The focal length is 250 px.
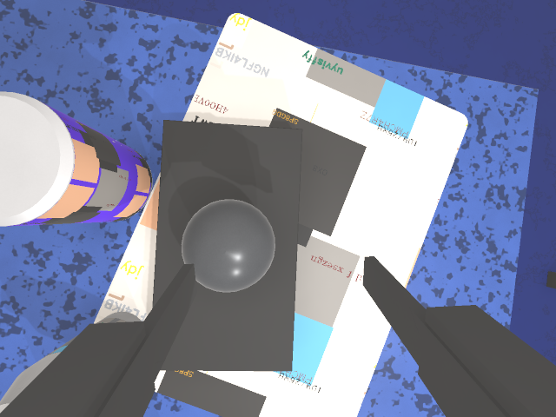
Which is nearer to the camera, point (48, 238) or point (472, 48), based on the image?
point (48, 238)

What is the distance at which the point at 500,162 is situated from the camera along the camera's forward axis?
27.0 cm

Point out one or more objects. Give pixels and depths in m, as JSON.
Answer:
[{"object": "ball", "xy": [228, 245], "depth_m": 0.154}, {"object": "can", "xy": [63, 168], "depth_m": 0.138}, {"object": "box", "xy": [257, 181], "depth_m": 0.223}]

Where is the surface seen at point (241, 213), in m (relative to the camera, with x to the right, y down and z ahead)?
(-0.024, 0.003, 0.167)

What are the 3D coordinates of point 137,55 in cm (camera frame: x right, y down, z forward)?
(-13.8, -15.0, 25.0)

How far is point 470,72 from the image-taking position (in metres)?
1.249

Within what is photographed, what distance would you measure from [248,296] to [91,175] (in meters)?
0.146

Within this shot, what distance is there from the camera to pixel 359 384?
0.834 feet

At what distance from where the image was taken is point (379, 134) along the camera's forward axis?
26.2 centimetres

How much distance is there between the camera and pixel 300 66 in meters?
0.259

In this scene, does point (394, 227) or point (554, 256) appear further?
point (554, 256)

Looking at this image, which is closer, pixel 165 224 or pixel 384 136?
pixel 165 224

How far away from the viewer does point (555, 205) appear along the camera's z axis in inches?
49.56

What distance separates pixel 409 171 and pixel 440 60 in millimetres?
1361

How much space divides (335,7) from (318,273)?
142.4cm

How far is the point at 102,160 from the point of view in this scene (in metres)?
0.168

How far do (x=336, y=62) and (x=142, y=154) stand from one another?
21.6cm

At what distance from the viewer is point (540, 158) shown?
126.0 centimetres
